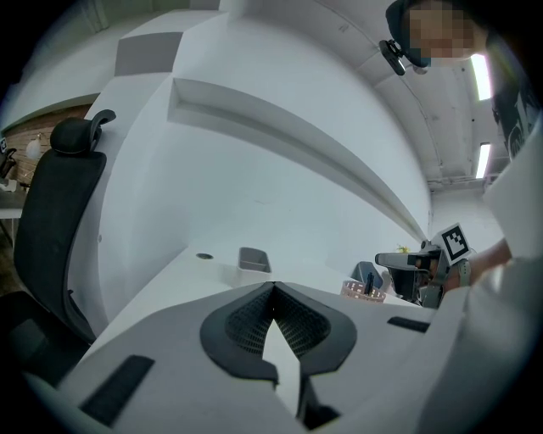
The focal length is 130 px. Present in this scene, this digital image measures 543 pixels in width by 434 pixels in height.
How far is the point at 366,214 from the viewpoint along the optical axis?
3.207ft

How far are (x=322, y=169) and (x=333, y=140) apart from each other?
0.666 feet

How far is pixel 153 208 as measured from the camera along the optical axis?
0.459m

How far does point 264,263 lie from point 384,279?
5.780 ft

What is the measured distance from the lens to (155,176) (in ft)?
1.502

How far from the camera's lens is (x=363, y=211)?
95.7 centimetres

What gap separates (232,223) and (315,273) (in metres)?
0.474

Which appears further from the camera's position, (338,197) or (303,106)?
(338,197)

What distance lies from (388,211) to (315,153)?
1.162 metres

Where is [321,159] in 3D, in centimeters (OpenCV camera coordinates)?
(32.5, -37.8, 78.1)

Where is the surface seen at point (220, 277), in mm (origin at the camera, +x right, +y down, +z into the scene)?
(-149, 176, 332)

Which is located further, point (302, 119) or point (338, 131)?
point (338, 131)

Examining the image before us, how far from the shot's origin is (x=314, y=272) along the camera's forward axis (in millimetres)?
594

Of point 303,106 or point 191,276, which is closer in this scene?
point 191,276

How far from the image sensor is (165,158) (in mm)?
472

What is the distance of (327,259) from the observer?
81.1 cm

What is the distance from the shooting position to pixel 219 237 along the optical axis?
1.875 ft

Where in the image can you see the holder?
(365, 292)
